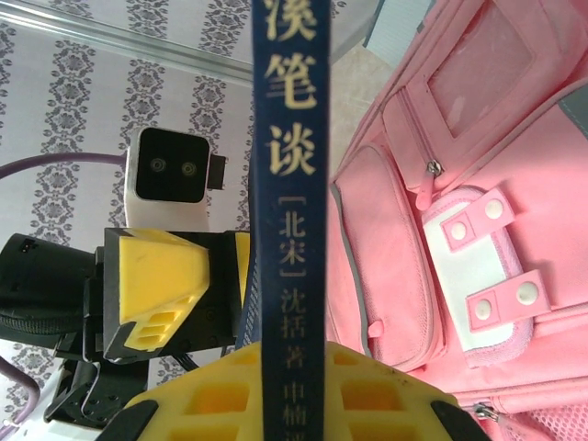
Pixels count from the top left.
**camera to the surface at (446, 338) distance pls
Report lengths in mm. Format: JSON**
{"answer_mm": 274}

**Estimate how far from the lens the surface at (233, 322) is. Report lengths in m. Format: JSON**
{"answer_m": 0.204}

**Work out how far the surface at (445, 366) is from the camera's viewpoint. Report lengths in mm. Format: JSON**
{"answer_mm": 269}

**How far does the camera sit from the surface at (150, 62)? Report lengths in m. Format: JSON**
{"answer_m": 0.766}

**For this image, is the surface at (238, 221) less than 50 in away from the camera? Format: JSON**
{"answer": true}

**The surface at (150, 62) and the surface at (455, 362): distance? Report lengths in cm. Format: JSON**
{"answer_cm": 79.6}

